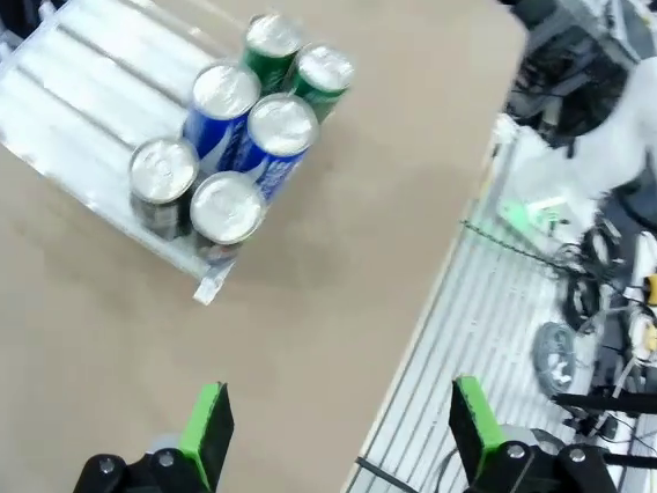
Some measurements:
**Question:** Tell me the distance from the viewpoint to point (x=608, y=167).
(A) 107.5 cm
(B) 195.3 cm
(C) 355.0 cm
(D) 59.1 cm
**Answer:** (D)

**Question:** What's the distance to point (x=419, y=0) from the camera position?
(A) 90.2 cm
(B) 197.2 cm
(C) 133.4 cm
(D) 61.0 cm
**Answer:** (D)

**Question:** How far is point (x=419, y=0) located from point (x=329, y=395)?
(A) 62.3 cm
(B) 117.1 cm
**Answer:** (A)

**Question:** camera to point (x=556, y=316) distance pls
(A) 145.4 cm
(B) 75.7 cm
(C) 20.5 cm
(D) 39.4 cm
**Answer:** (B)

